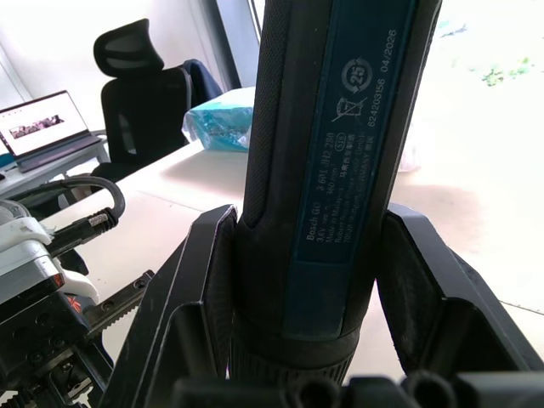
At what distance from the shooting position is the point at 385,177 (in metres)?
0.07

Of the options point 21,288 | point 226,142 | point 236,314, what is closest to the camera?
point 236,314

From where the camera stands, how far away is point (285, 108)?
0.210 ft

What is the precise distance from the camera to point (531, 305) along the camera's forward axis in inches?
9.12

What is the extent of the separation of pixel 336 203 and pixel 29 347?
0.500 ft

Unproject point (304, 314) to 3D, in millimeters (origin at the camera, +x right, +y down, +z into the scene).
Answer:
(8, 27, 79)

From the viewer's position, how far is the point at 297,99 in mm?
63

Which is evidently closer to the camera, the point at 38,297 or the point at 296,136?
the point at 296,136

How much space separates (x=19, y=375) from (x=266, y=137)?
0.509 ft

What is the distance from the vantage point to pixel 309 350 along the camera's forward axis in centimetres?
8.2

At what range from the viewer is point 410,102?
0.206ft

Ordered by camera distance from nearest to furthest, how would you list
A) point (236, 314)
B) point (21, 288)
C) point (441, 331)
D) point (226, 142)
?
point (441, 331) < point (236, 314) < point (21, 288) < point (226, 142)

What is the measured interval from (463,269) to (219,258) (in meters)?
0.05

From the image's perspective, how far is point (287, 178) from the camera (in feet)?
0.22

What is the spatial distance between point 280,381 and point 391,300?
0.04 metres

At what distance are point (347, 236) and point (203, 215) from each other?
0.04 metres

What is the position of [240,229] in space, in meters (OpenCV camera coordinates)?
(-0.007, 0.006, 0.079)

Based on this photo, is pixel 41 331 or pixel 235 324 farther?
pixel 41 331

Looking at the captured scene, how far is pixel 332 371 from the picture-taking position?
8.6 centimetres

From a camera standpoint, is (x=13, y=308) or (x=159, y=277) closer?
(x=159, y=277)

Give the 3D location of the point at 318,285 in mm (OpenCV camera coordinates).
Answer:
(11, 19, 76)

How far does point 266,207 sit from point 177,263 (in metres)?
0.02

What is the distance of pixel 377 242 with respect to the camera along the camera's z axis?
7.7 cm
